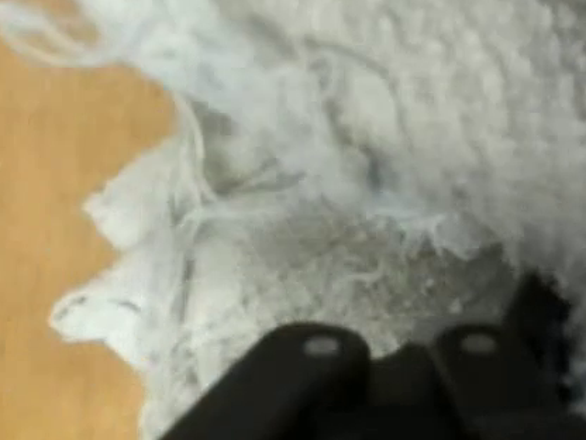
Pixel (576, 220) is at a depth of 142mm.
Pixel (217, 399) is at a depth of 117mm.
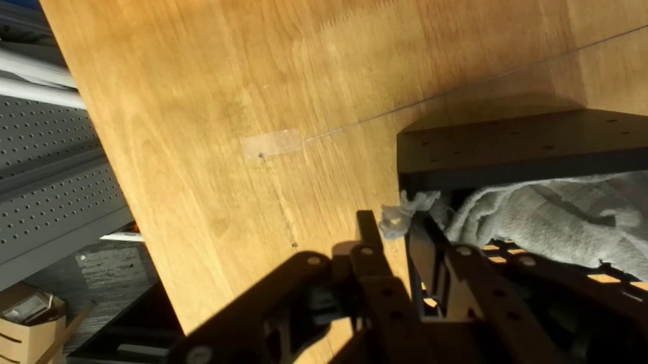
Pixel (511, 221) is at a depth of 221mm.
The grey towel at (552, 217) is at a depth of 205mm.
